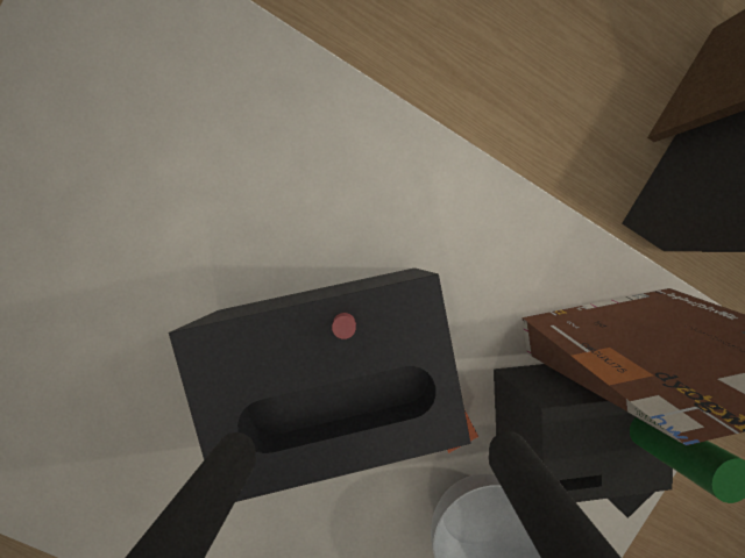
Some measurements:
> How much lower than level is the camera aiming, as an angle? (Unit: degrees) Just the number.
84
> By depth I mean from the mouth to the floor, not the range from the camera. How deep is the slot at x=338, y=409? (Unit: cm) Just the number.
2
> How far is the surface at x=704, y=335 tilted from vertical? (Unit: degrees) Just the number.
14
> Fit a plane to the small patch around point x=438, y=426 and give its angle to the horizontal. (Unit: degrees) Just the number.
0
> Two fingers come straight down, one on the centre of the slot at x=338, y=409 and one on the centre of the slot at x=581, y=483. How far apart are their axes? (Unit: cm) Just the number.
19
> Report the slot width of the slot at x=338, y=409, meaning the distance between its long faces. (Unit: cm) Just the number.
4
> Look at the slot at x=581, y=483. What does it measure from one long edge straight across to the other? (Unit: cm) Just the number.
1
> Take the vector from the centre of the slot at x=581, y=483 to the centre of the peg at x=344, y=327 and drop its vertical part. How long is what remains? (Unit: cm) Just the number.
21
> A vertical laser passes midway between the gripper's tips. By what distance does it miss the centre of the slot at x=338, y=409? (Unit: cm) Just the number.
5
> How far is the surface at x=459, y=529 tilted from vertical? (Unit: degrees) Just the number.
90
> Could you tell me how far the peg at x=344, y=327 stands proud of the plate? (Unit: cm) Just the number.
1
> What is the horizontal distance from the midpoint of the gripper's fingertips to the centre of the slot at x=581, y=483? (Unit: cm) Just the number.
19
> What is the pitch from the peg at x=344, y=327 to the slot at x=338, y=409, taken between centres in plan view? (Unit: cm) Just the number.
6
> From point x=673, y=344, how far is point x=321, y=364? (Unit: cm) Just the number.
25
